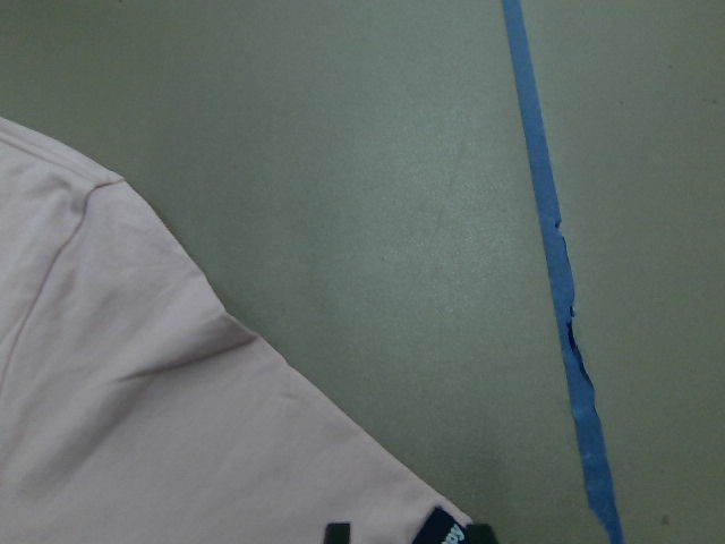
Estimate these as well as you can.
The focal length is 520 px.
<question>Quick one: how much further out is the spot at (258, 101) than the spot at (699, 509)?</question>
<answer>About 7.4cm</answer>
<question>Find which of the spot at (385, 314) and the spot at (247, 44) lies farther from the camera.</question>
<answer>The spot at (247, 44)</answer>
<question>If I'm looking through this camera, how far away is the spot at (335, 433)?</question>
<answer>About 19.8cm</answer>
